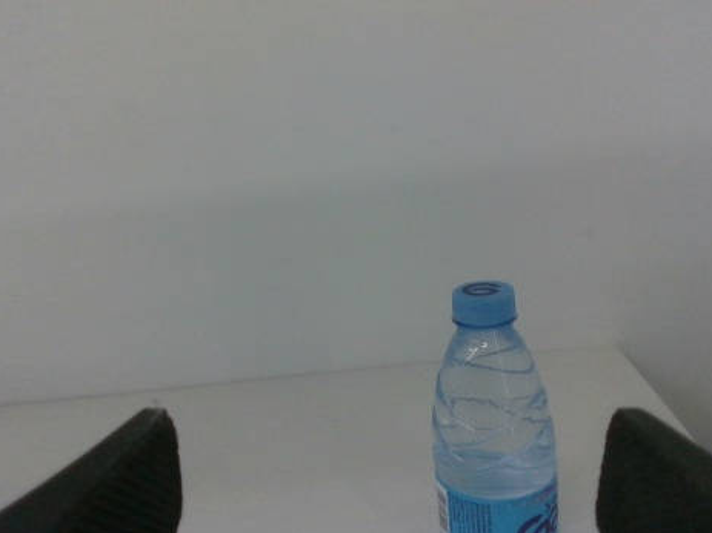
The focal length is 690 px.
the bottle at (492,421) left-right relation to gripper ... right
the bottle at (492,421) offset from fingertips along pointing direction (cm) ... 20.5
